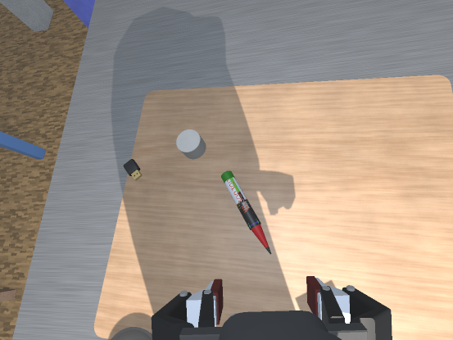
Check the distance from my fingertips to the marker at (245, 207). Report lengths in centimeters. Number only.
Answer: 12
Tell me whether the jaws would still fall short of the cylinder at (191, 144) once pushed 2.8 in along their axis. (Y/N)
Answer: Y
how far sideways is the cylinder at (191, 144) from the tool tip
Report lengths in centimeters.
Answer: left 9
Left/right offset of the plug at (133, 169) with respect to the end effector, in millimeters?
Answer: left 190
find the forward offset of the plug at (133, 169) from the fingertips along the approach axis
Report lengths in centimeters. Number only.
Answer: 16
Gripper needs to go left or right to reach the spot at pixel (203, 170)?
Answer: left
